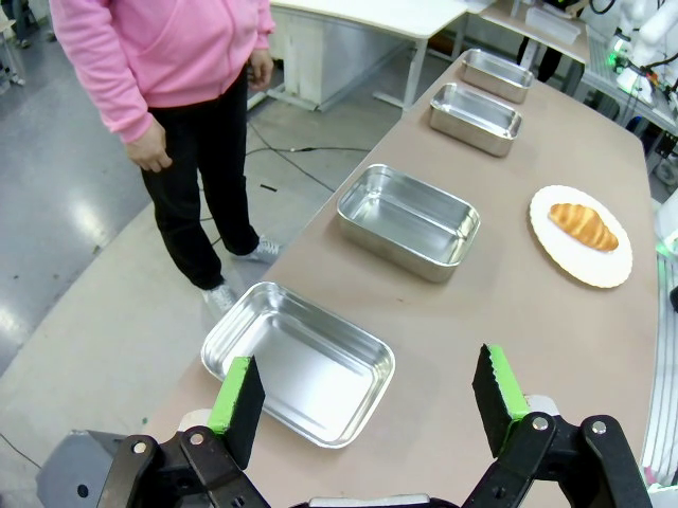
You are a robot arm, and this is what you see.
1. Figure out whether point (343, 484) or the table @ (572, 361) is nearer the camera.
Point (343, 484).
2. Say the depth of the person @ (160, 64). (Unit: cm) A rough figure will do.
About 58 centimetres.
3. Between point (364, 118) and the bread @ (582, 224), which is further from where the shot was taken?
Point (364, 118).
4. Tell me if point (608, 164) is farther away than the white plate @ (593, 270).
Yep.
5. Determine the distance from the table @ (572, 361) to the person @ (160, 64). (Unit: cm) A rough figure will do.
About 84 centimetres.
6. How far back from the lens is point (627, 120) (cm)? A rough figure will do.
About 146 centimetres.
